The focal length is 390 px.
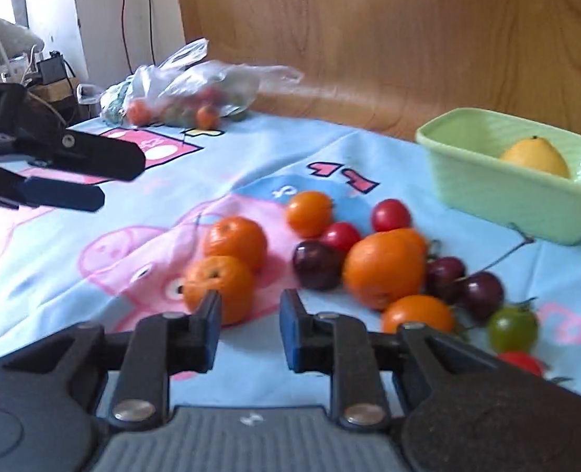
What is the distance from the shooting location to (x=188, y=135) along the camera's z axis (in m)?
0.468

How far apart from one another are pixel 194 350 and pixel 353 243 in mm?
150

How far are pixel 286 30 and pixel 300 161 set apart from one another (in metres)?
0.263

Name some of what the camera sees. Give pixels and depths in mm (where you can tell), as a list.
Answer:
- green tomato [513,329]: 158 mm
- yellow lemon [533,156]: 241 mm
- orange [219,287]
- clear plastic bag [196,91]
- pale green basket [494,190]: 255 mm

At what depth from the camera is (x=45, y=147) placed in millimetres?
128

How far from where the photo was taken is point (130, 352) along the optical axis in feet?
0.249

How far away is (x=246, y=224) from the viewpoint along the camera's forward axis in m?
0.229

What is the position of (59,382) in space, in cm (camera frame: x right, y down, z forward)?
(-4.1, 2.8, 5.9)

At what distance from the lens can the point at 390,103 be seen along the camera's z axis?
469 millimetres

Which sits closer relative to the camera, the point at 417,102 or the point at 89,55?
the point at 417,102

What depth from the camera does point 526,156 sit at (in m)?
0.244

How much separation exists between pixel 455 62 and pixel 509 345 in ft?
1.146

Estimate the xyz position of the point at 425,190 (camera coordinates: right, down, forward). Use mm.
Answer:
(117, -37, 320)

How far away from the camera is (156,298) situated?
0.219m

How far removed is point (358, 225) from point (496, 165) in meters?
0.108

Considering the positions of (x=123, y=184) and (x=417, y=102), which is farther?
(x=417, y=102)

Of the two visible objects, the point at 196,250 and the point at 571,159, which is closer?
the point at 196,250

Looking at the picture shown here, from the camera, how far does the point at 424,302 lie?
0.568ft
